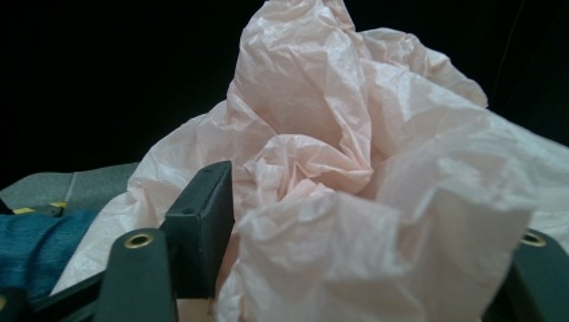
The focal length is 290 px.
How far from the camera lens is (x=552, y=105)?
127.2 centimetres

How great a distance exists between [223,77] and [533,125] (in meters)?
1.425

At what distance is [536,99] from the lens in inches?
51.14

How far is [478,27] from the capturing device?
117.3 centimetres

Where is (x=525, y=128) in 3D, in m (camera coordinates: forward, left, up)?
(1.376, -1.148, 0.156)

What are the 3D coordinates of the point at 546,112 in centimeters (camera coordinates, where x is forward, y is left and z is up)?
(129.5, -117.5, 21.8)

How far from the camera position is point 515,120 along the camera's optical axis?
1386mm

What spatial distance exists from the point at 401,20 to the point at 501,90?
60.3cm

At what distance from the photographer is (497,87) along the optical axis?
4.326ft

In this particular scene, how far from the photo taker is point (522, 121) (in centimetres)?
137.4

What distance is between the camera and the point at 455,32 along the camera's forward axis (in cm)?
123.0

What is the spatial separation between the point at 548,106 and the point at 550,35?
305 mm

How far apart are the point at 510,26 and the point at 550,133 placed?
1.799 ft

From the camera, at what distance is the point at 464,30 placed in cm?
120.5

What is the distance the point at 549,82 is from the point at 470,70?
32.0 cm

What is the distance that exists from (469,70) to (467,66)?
1.9 centimetres

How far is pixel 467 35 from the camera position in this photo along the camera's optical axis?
1.212 metres

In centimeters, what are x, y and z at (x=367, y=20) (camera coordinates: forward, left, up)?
(112.8, -32.2, 54.4)
